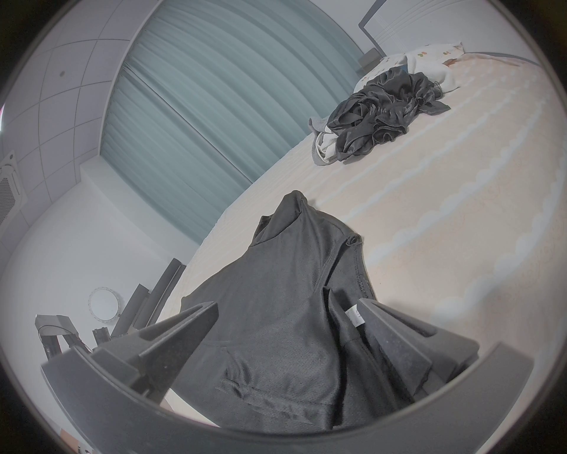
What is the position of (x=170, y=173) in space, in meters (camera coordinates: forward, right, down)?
(1.653, -1.456, -0.703)

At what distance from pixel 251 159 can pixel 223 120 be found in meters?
0.509

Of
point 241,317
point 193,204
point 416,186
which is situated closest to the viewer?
point 416,186

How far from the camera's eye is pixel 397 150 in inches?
7.98

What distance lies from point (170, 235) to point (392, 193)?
9.043 ft

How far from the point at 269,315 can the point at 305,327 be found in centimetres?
6.2

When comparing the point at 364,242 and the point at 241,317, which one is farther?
the point at 241,317

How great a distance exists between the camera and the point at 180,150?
1475 mm

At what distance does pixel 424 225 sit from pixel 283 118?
61.67 inches

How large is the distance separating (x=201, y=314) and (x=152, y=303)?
2420 mm

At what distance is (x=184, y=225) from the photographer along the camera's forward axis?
2.197 meters

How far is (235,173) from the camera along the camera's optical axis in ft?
5.452

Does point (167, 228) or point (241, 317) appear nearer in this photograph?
point (241, 317)

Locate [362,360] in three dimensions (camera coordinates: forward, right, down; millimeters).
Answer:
(78, 55, 92)

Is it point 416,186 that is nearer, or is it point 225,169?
point 416,186

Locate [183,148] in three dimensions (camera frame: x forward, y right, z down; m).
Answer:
(1.464, -1.148, -0.914)

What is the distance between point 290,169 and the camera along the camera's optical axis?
66.4cm

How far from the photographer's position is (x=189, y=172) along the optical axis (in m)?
1.665

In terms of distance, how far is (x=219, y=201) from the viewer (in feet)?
6.262

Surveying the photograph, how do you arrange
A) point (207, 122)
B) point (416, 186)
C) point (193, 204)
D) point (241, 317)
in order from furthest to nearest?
1. point (193, 204)
2. point (207, 122)
3. point (241, 317)
4. point (416, 186)

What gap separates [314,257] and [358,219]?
0.246 feet

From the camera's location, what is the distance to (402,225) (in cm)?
13.0

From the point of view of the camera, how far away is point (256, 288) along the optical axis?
0.773 feet
